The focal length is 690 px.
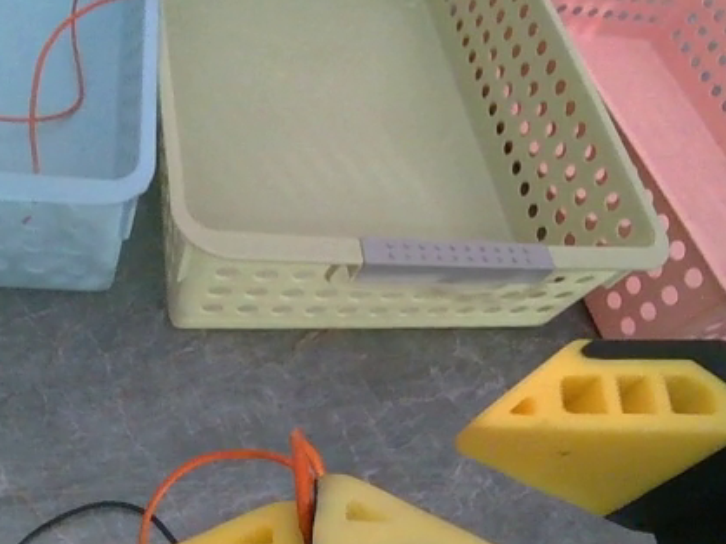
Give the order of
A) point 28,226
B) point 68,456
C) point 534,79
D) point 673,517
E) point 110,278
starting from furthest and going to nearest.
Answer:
point 534,79 → point 110,278 → point 68,456 → point 28,226 → point 673,517

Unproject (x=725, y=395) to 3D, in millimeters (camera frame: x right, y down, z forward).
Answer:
(84, 29, 167)

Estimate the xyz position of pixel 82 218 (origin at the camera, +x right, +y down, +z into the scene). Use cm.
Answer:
(-9.5, -1.8, 22.4)

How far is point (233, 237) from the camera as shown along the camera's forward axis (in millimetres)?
222

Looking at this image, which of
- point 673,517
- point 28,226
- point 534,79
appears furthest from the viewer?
point 534,79

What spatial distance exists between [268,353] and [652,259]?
0.17 meters

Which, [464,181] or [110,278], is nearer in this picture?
[110,278]

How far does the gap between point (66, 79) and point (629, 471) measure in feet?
0.99

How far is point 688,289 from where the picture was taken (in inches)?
12.49

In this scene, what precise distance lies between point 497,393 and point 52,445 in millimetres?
199

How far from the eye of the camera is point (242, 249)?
0.725ft

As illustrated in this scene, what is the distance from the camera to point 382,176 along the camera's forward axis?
376mm

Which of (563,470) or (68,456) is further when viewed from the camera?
(68,456)

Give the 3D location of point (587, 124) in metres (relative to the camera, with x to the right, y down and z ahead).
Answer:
(0.109, -0.072, 0.342)

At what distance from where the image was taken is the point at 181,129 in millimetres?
342

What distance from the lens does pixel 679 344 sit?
17.8 cm

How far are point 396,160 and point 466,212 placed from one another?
4.8cm

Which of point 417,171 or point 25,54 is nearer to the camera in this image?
point 25,54

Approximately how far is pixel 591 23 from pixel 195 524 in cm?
46.4

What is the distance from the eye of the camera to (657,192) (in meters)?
0.33

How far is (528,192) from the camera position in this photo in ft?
1.24

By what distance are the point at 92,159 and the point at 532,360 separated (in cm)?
23.6

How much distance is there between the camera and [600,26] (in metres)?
0.54
